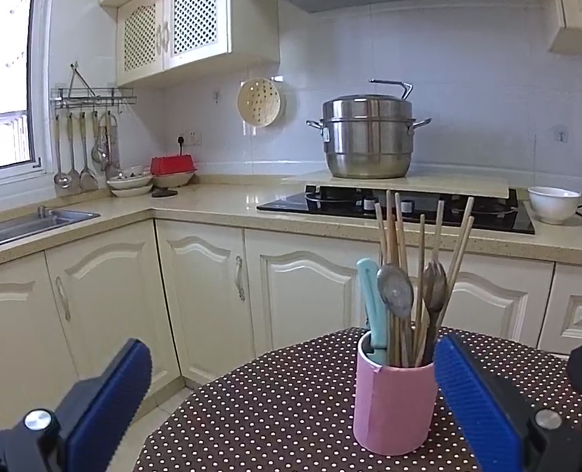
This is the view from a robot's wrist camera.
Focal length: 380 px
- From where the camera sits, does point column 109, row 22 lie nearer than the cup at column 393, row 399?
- no
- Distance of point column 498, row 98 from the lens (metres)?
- Roughly 1.04 m.
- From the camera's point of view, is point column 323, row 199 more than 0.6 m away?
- yes
